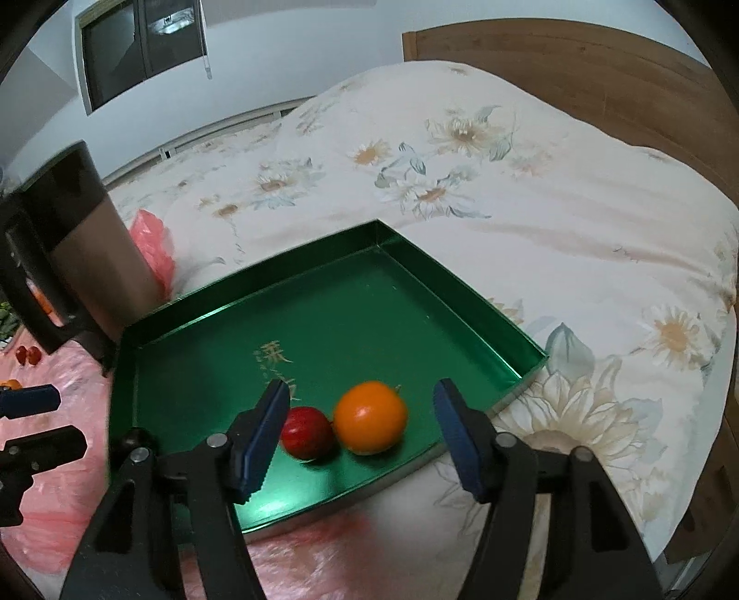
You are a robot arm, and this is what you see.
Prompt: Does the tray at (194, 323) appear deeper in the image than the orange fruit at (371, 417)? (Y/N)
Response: Y

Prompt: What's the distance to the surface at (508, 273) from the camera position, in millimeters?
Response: Approximately 245 millimeters.

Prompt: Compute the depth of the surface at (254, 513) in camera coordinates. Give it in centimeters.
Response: Estimated at 12.9 centimeters.

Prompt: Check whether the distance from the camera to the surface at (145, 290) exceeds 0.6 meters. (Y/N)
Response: N

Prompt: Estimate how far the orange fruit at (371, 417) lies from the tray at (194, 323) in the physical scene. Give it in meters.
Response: Roughly 0.211 meters.

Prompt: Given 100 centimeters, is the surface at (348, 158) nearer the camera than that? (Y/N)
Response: Y

